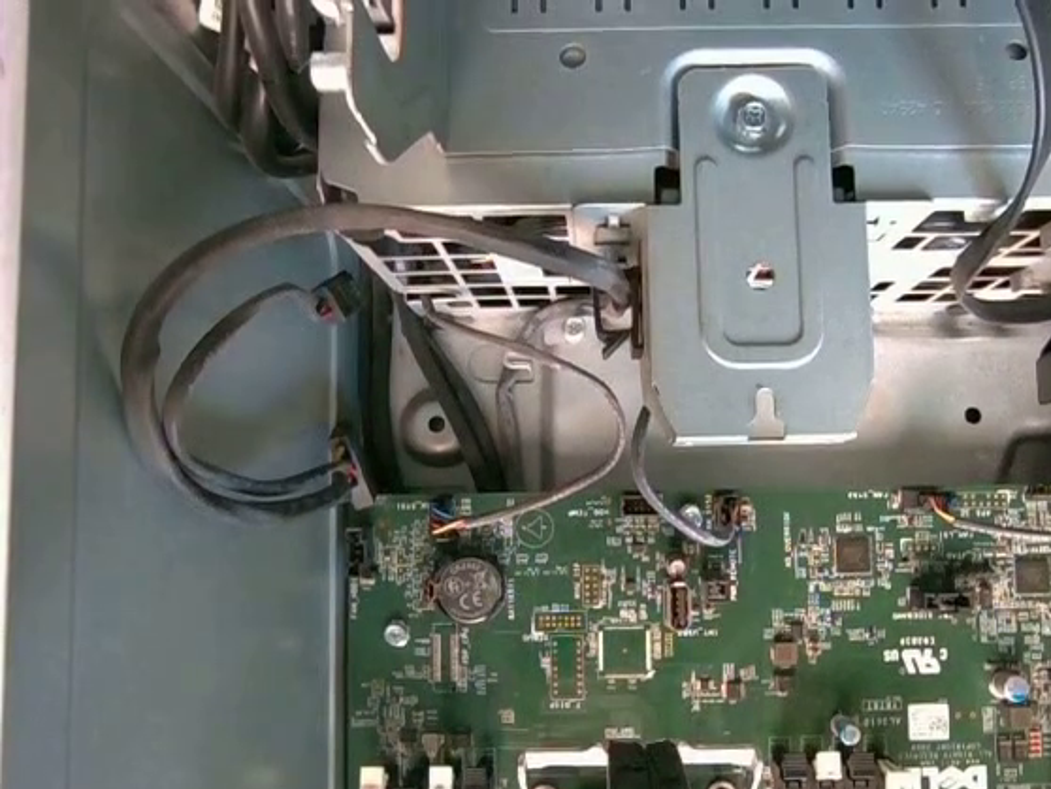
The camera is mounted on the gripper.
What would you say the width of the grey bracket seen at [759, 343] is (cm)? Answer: Probably around 4.8 cm.
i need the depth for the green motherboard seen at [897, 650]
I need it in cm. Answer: Its depth is about 23.8 cm.
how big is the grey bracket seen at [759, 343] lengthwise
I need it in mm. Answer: 82 mm or so.
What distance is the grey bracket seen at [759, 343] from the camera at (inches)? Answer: The grey bracket seen at [759, 343] sits about 6.3 in away.
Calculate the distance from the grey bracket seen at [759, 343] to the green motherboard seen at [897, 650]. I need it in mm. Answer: About 131 mm, straight-line.
